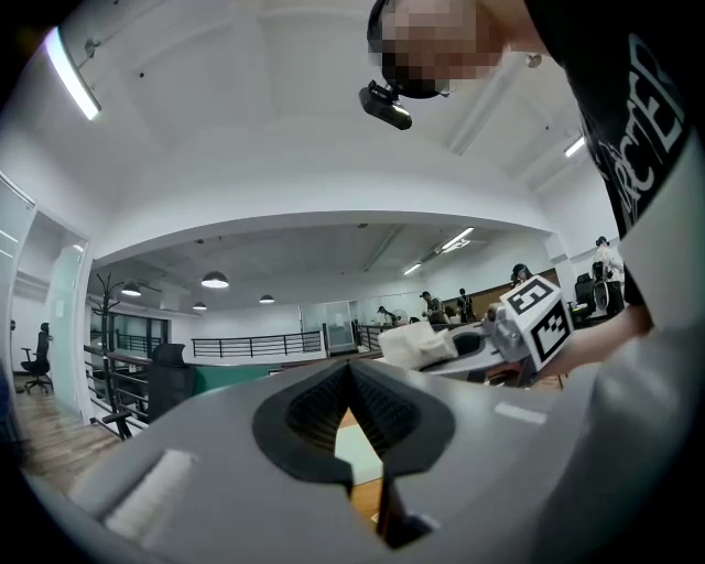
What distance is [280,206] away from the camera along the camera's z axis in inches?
49.08

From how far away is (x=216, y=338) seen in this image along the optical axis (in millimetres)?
4790

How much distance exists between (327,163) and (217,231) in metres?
1.219

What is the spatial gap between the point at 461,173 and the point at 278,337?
6.415 m

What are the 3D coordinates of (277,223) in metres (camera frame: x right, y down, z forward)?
(-0.644, -0.502, 1.312)

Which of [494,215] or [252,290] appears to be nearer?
[494,215]

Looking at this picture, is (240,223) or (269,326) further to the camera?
(269,326)

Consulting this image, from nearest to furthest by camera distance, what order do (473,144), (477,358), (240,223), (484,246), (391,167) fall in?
(477,358), (240,223), (391,167), (473,144), (484,246)

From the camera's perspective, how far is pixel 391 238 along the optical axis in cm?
393.7

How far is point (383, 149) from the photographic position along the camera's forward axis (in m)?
1.617

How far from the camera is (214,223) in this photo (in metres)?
1.119

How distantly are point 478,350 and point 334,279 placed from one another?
5060 millimetres

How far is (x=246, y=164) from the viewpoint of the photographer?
129.2 cm

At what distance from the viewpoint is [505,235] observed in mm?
3460

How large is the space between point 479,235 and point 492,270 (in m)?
1.058

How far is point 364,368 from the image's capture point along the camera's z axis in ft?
0.307

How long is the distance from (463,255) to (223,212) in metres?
5.795

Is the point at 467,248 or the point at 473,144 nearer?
the point at 473,144

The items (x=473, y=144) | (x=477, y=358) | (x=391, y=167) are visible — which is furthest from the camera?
(x=473, y=144)

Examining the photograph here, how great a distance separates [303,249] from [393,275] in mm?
3017

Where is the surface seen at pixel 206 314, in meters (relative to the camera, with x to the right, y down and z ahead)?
(-5.292, 1.204, 4.852)

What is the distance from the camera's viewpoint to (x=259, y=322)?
5.150m

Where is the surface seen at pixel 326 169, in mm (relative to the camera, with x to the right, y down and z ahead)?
(-247, -1083, 1413)
